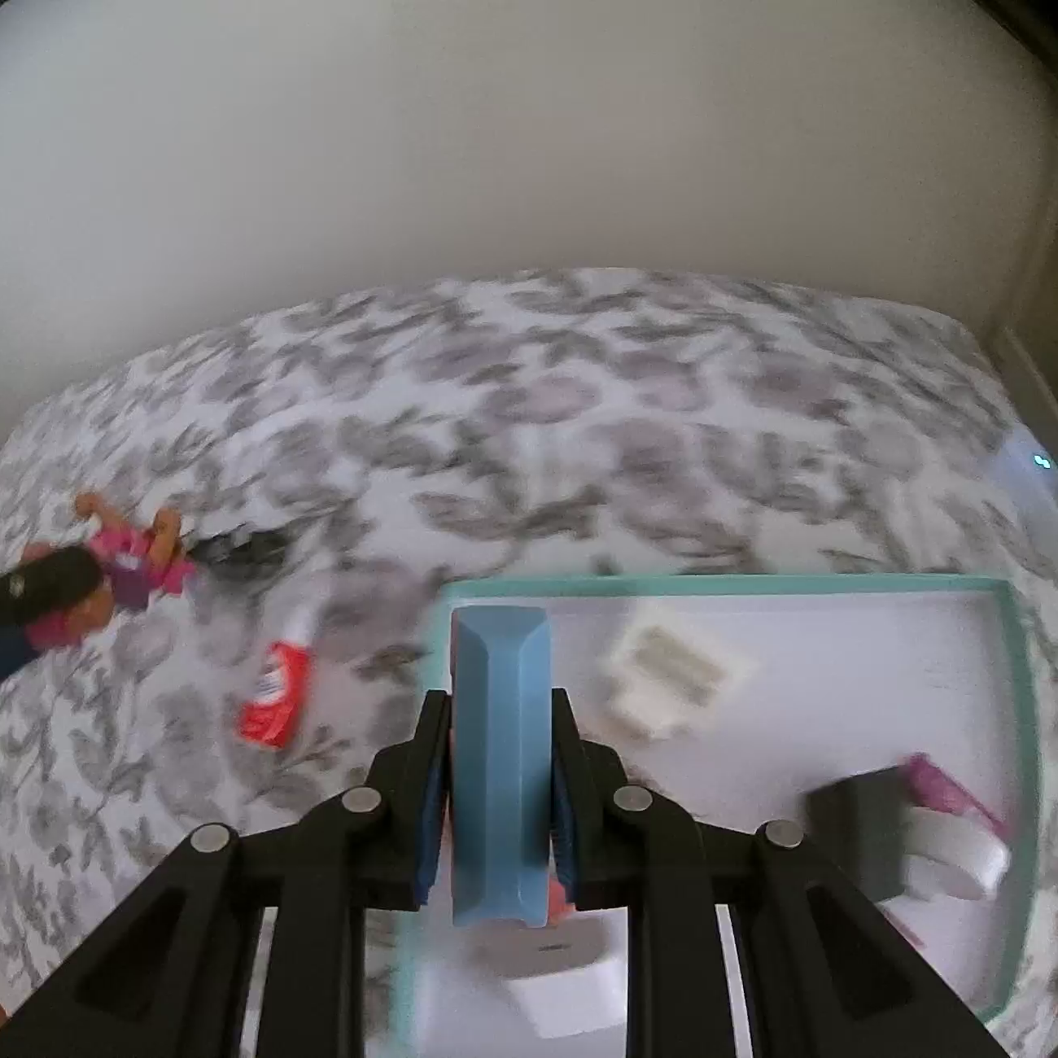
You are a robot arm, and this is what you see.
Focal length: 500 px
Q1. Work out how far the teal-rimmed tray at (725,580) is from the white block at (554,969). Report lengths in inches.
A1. 6.3 in

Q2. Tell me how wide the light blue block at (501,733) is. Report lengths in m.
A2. 0.019 m

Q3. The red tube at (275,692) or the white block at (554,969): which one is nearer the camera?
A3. The white block

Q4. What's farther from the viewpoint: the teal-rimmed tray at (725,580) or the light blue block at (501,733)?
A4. The teal-rimmed tray

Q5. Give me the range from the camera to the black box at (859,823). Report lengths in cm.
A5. 11.9 cm

